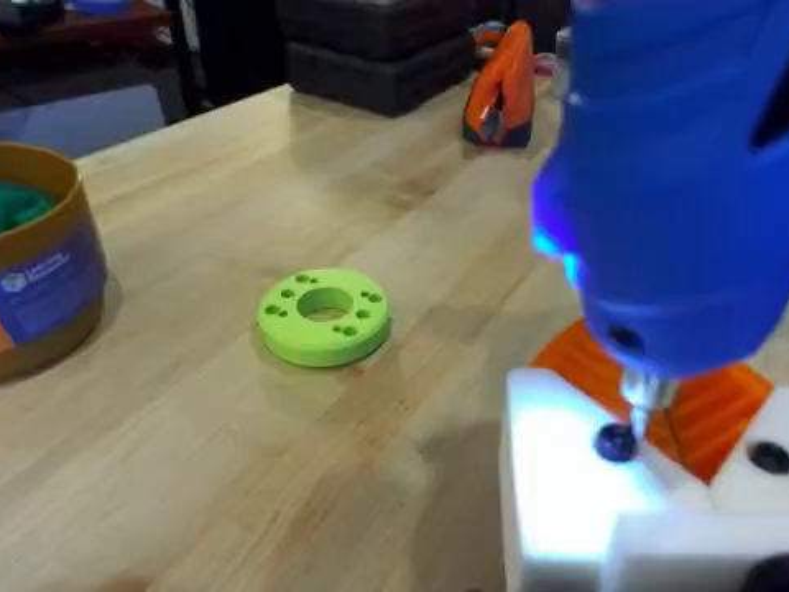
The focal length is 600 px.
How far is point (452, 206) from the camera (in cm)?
57.9
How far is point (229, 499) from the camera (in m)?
0.311
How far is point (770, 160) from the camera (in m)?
0.080
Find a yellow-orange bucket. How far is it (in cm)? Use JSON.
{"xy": [33, 280], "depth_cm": 33.3}
